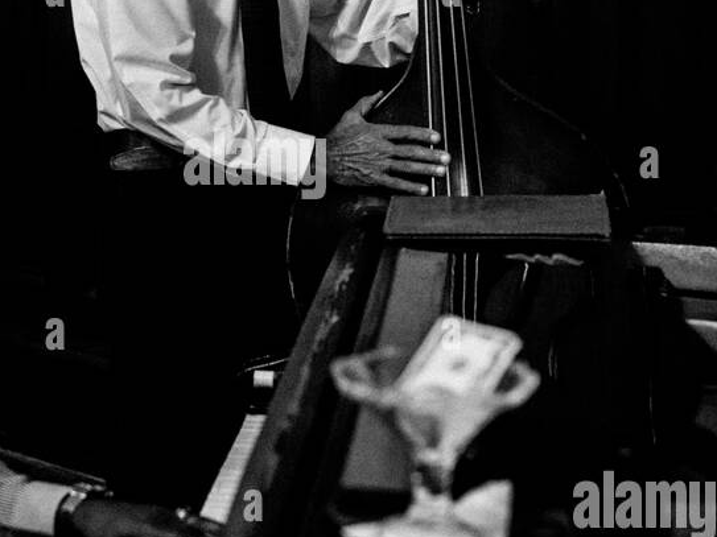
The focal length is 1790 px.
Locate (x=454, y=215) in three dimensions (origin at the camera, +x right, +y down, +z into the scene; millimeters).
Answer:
(135, -74, 2531)

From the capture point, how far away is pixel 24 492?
7.18 feet

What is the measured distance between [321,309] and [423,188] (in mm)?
968

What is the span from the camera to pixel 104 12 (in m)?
3.42

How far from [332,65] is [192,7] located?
785 mm

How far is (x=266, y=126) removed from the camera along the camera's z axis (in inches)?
131

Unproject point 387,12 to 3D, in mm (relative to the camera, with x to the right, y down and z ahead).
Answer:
(63, -560, 3914)

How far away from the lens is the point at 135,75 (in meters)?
3.37

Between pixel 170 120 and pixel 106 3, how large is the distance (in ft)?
0.90

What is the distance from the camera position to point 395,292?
2193mm

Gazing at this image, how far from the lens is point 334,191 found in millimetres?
3133

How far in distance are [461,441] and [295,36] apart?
8.37ft

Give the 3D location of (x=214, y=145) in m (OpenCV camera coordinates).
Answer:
(-0.27, -0.23, 3.36)

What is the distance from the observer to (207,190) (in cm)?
319

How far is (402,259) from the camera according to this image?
2371 millimetres

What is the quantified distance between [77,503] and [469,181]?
114cm

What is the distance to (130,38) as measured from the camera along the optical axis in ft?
11.1

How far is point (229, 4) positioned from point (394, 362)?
203 cm
